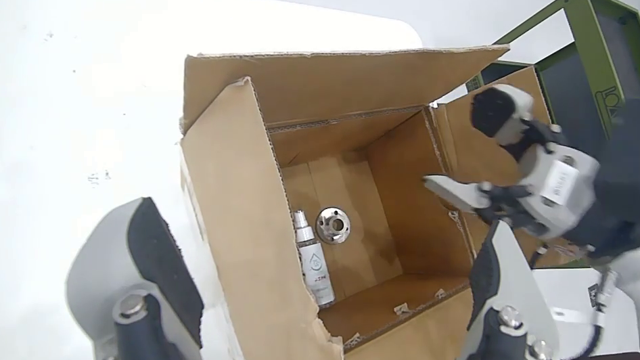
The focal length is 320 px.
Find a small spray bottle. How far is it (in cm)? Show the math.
Position in the image: (314, 268)
Endpoints: (299, 209), (324, 306)
Span in the image = √((324 − 299)² + (306 − 209)²) = 100 px
Actual span ≈ 14.1 cm
Distance from the camera = focal length × actual span ÷ span in the image = 320 × 14.1 ÷ 100 = 45.1 cm
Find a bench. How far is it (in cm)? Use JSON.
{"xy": [9, 118], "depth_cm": 35.5}
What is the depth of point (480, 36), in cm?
190.3
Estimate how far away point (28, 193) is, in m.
0.353
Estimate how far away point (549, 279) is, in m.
1.676
